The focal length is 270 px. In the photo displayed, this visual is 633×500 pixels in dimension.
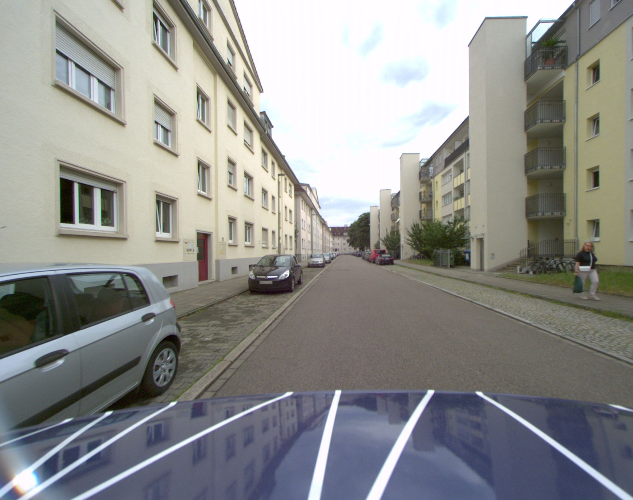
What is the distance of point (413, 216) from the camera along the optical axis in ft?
133

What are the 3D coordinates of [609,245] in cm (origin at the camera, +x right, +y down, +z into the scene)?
(1458, -23, 1240)

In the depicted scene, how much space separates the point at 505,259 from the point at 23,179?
20.7m

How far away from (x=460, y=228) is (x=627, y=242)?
14.3 meters

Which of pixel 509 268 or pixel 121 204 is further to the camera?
pixel 509 268

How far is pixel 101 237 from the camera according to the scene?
7.46 meters

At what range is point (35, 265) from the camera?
5755 mm

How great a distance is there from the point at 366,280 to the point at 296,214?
27.9 m

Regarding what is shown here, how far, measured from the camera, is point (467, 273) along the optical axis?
688 inches

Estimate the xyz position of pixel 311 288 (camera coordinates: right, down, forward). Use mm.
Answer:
(-149, 1755, 12423)

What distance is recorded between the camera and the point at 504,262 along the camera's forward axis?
54.2 ft

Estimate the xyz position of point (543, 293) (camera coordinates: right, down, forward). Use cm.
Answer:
(809, 154, 909)

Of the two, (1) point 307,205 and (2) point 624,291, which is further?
(1) point 307,205

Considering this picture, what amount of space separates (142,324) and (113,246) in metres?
5.73

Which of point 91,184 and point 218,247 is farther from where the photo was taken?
point 218,247

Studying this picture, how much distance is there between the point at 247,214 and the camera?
56.9 feet

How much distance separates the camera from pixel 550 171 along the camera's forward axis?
15319 millimetres

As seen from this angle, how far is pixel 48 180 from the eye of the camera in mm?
6006

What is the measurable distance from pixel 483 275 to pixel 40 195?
1859 centimetres

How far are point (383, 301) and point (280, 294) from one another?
4241mm

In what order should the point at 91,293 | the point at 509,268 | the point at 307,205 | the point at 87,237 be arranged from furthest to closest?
the point at 307,205 > the point at 509,268 > the point at 87,237 > the point at 91,293

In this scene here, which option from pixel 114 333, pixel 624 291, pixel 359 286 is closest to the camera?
pixel 114 333

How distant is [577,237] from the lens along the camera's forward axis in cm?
1424
